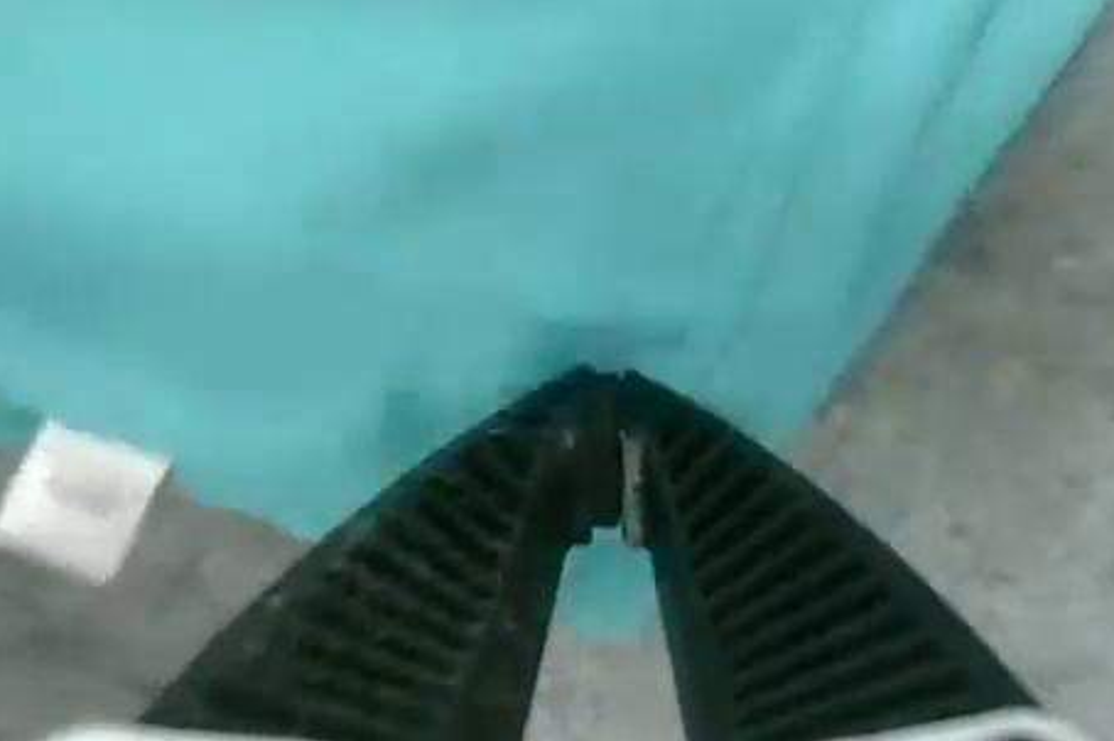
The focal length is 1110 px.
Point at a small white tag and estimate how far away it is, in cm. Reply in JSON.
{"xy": [77, 496], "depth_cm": 15.7}
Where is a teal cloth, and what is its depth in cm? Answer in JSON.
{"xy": [523, 52], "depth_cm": 12.2}
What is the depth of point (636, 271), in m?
0.133
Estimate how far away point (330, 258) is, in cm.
13.3
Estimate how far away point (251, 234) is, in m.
0.132
